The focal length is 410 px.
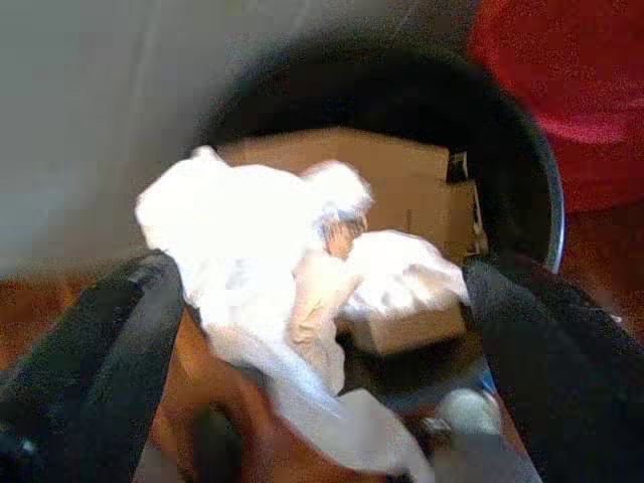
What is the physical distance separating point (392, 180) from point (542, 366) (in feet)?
1.100

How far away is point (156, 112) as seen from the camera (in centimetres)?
33.8

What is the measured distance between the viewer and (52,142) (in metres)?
0.319

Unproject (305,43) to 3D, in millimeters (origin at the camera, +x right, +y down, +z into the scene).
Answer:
(-14, -162, 340)

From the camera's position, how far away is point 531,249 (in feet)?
1.015

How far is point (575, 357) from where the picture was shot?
6.3 cm

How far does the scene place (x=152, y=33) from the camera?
0.271m

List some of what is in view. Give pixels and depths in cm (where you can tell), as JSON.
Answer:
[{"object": "box", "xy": [401, 181], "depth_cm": 39.4}, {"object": "crumpled white paper wad", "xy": [252, 221]}]

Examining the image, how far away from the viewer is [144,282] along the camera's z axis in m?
0.081

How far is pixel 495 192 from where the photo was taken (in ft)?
1.144

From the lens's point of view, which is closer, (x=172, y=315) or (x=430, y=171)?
(x=172, y=315)

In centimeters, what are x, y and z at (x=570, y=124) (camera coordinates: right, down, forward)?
(18.5, -8.4, 30.2)

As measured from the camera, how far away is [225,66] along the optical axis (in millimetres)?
326

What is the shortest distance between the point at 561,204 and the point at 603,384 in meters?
0.271

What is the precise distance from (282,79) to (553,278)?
32.6 cm

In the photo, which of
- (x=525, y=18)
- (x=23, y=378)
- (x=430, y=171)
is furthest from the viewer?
(x=430, y=171)

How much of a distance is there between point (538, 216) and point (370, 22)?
0.216 m

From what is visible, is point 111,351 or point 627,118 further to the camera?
point 627,118
